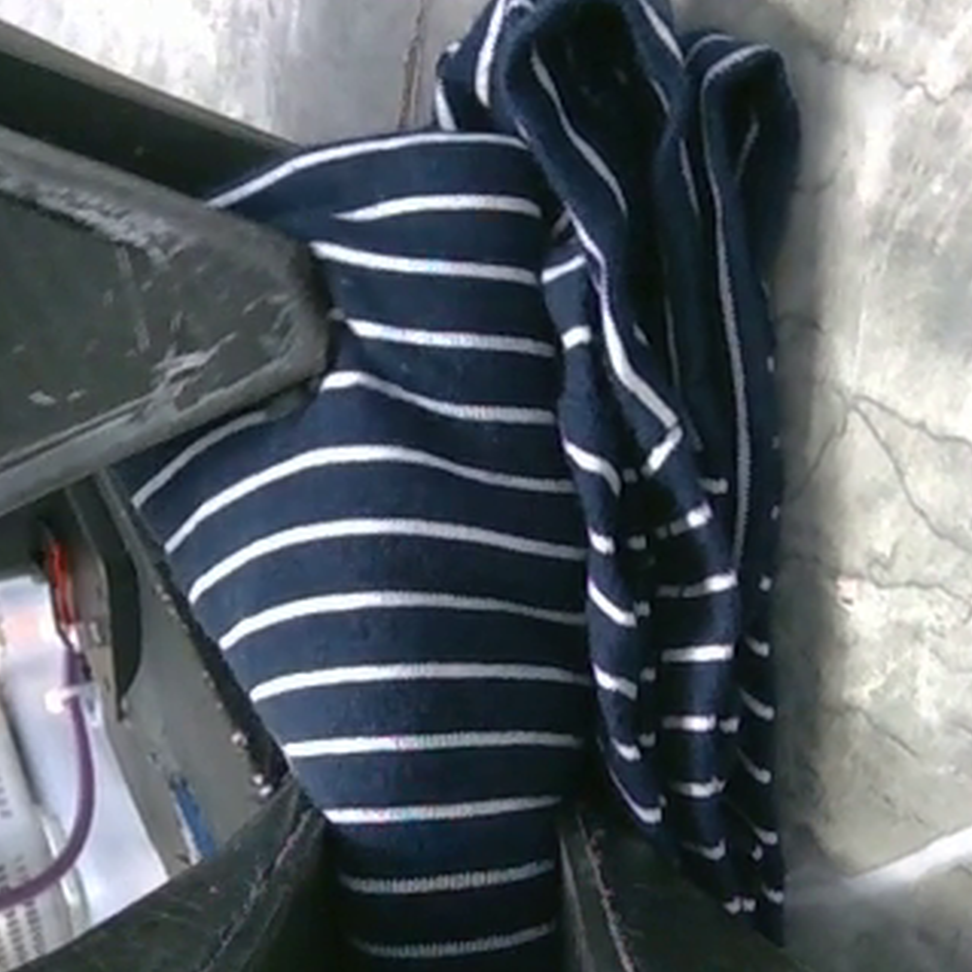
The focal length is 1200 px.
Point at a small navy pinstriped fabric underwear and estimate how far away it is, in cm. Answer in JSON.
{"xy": [479, 577], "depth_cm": 11.3}
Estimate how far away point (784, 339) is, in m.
0.106
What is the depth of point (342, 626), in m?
0.112
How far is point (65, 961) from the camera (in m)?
0.083
